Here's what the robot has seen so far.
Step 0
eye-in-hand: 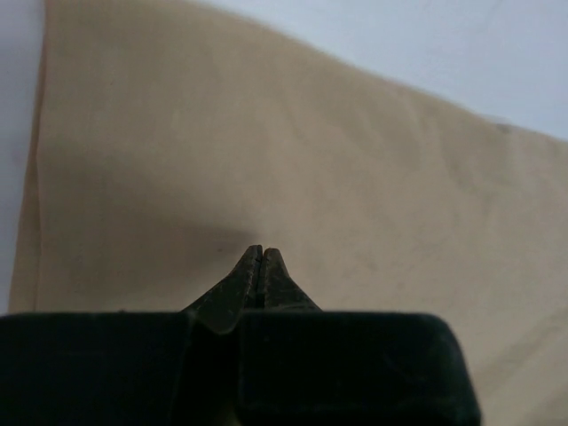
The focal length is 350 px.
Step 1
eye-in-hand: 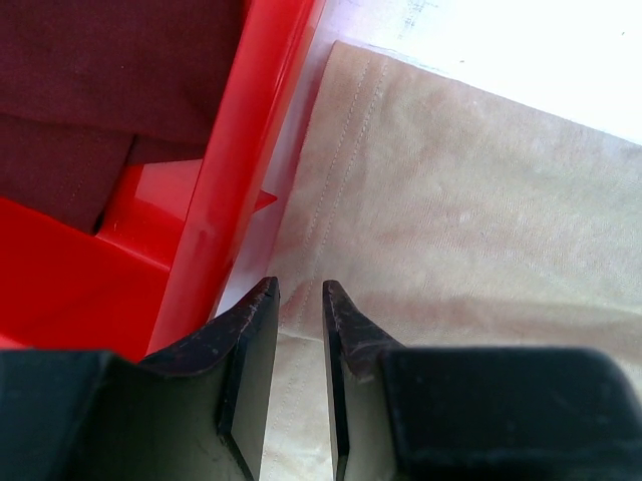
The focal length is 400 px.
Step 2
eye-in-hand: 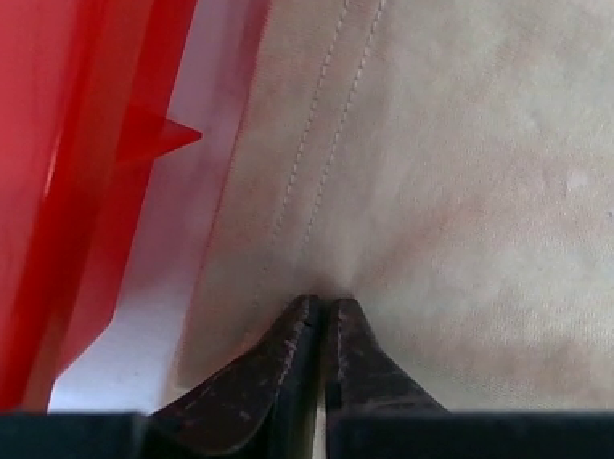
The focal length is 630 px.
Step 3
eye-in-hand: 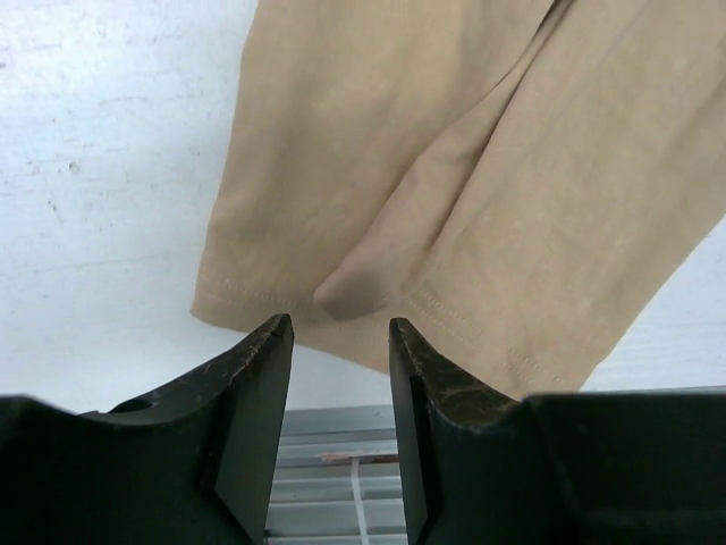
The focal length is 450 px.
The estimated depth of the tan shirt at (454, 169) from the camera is 17.7 cm.
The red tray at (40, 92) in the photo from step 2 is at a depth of 7.1 cm.
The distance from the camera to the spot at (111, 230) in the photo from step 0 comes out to 13.7 cm.
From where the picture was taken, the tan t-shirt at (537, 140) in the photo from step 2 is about 13.2 cm away.
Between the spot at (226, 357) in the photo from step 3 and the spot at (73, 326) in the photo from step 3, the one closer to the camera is the spot at (226, 357) in the photo from step 3.
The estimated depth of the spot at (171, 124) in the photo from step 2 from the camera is 14.0 cm.
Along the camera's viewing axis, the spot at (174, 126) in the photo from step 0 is 13.9 cm out.
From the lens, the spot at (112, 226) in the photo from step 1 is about 19.3 cm away.
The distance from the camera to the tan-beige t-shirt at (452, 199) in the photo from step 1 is 16.2 cm.
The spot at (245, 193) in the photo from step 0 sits 15.5 cm from the camera.
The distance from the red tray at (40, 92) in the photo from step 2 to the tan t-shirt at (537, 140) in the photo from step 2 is 9.9 cm.
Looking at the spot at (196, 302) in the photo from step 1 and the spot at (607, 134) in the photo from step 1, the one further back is the spot at (607, 134) in the photo from step 1.
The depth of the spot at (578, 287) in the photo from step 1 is 16.0 cm.
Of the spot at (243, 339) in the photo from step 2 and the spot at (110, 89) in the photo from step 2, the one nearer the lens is the spot at (110, 89) in the photo from step 2.
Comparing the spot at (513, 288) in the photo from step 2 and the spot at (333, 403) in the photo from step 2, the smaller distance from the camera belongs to the spot at (333, 403) in the photo from step 2.
